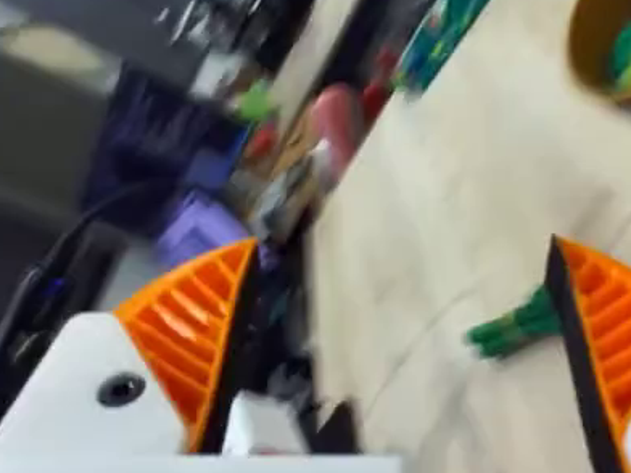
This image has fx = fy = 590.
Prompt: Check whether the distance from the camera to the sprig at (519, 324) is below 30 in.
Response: yes

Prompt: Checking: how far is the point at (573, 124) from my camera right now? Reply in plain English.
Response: From the viewpoint of this photo, the point at (573, 124) is 428 mm away.

